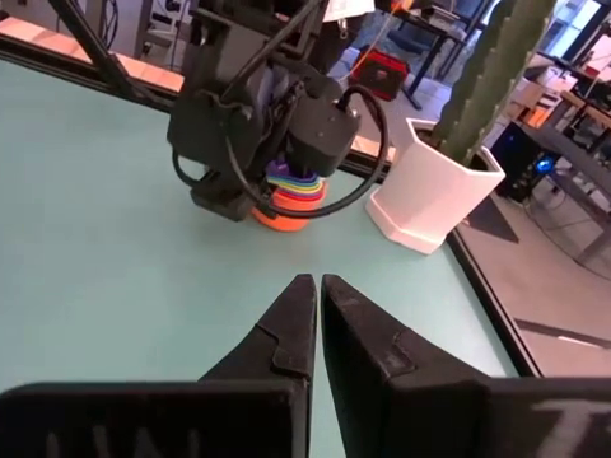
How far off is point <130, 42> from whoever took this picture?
95 inches.
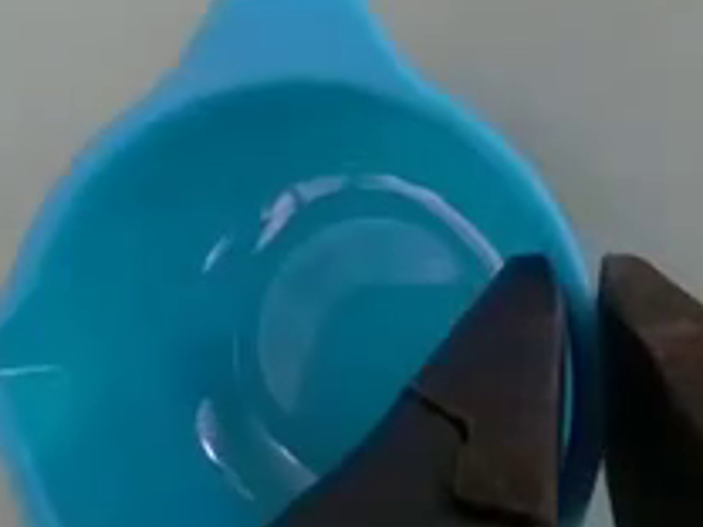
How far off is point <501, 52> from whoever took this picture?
6 inches.
